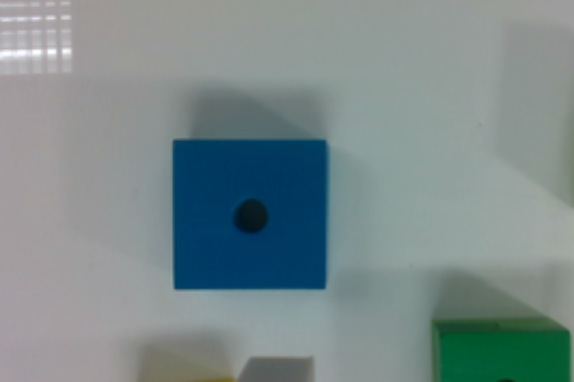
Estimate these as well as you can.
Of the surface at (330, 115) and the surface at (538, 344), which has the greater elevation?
The surface at (538, 344).
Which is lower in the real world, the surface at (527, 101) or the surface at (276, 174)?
The surface at (527, 101).
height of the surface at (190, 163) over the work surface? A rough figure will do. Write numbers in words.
One inch.
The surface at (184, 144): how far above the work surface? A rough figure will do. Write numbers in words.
One inch.
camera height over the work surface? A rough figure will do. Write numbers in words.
Thirteen inches.
